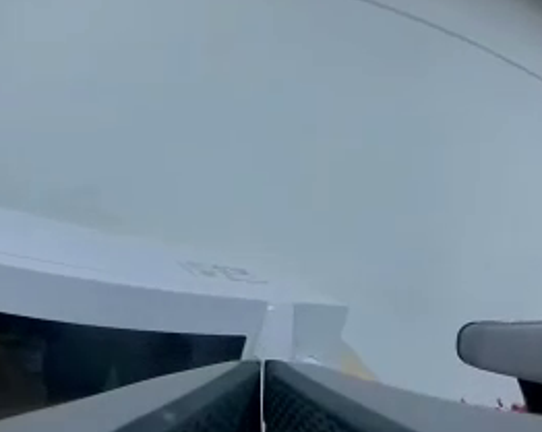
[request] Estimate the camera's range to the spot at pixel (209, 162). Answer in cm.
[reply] About 118.8 centimetres.
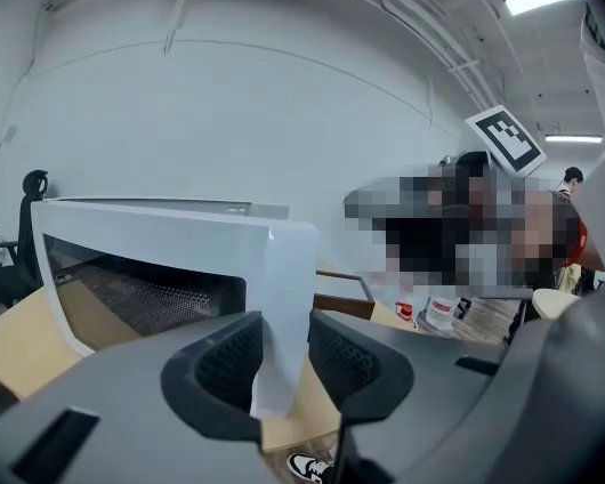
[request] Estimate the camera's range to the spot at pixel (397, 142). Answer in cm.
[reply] About 148.9 centimetres.
